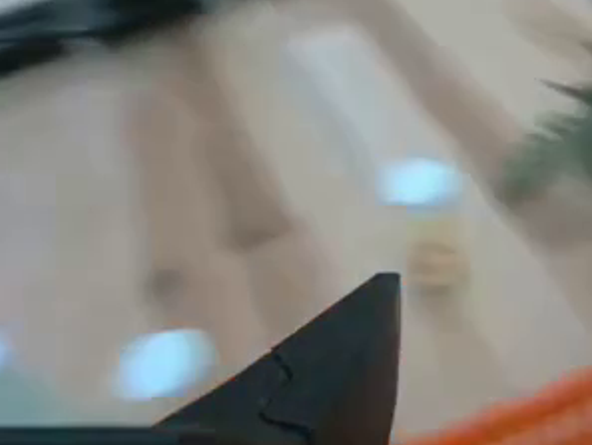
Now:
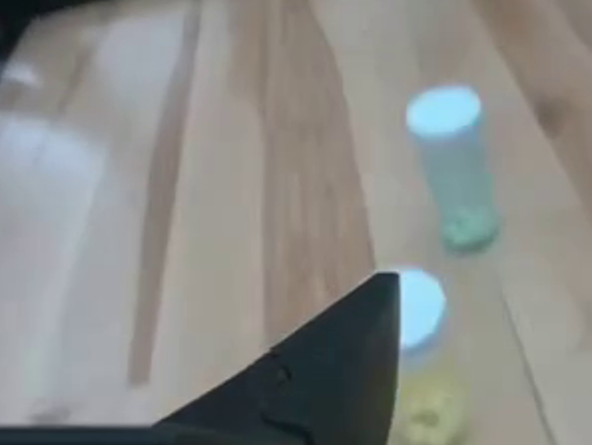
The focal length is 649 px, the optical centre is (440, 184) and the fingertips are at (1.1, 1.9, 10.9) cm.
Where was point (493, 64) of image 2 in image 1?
[122, 230]
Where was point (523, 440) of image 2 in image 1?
out of view
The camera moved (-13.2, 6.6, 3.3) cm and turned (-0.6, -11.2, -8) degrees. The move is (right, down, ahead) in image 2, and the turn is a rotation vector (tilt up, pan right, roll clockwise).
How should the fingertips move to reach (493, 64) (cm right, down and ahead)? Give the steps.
Match in image 1: (122, 230)
Lens distortion: small
Corrected for the turn = (122, 230) rotated by (0.6, 11.2, 8) degrees = (264, 187)
Parallax in x = 264 - 493 = -229 px
Pixels from centre = 264 - 440 = -176 px
Depth = (focal length * move right - pixels from centre * move ahead) / parallax = (649 * (-13.2) - (-176) * 3.3) / (-229) = (-8566.8 - (-580.8)) / (-229) = -7986 / (-229) = 34.9 cm
Right of the camera = (x - centre x) * depth / focal length = (493 - 440) * 34.9 / 649 = 2.9 cm
Down from the camera = (y - centre y) * depth / focal length = (64 - 184) * 34.9 / 649 = -6.5 cm
From the fingertips = (right, down, depth) - fingertips = (2.9, -6.5, 34.9) - (1.1, 1.9, 10.9) = (1.8, -8.4, 24.0) cm
Is that point where the fingertips would close? no
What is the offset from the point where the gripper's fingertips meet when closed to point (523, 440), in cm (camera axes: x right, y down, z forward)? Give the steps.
Match in image 1: out of view, so can't triangulate
Depth by eye: about 19.6 cm
Right of the camera = (x - centre x) * depth / focal length = (523 - 440) * 19.6 / 649 = 2.5 cm
Down from the camera = (y - centre y) * depth / focal length = (440 - 184) * 19.6 / 649 = 7.7 cm
From the fingertips = (right, down, depth) - fingertips = (2.5, 7.7, 19.6) - (1.1, 1.9, 10.9) = (1.4, 5.8, 8.7) cm
Is that point where the fingertips would close? no
